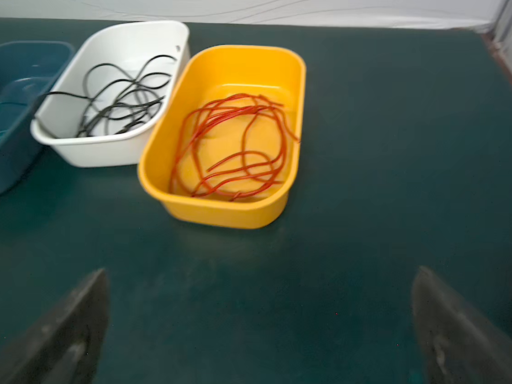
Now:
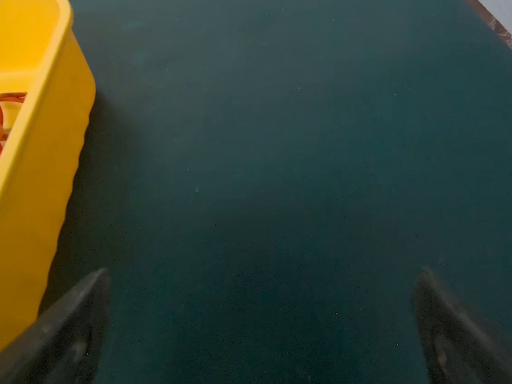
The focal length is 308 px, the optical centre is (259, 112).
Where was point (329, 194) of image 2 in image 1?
[412, 168]
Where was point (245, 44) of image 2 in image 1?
[371, 91]
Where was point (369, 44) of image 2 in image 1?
[444, 104]
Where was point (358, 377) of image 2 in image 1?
[417, 231]
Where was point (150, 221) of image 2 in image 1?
[327, 161]
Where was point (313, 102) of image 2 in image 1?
[407, 127]
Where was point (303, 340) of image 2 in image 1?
[395, 215]
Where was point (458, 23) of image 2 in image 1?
[504, 101]
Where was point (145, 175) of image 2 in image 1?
[322, 143]
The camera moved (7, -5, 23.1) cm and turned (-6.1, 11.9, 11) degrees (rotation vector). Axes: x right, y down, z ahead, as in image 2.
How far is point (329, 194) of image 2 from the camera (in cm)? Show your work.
Match in image 1: (412, 168)
Lens distortion: small
With the camera's turn undone = (412, 168) rotated by (6.1, -11.9, -11) degrees = (342, 110)
Disparity in y = 110 - 194 = -84 px
Pixels from centre = 110 - 112 = -2 px
Depth = (focal length * move down - pixels from centre * move ahead) / disparity = (308 * (-5) - (-2) * 23.1) / (-84) = (-1540 - (-46.2)) / (-84) = -1493.8 / (-84) = 17.8 cm
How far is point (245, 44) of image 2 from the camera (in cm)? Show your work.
Match in image 1: (371, 91)
Lens distortion: small
With the camera's turn undone = (371, 91) rotated by (6.1, -11.9, -11) degrees = (295, 45)
Disparity in x = 295 - 245 = 50 px
Pixels from centre = 295 - 259 = 36 px
Depth = (focal length * move right - pixels from centre * move ahead) / disparity = (308 * 7 - 36 * 23.1) / 50 = (2156 - 831.6) / 50 = 1324.4 / 50 = 26.5 cm
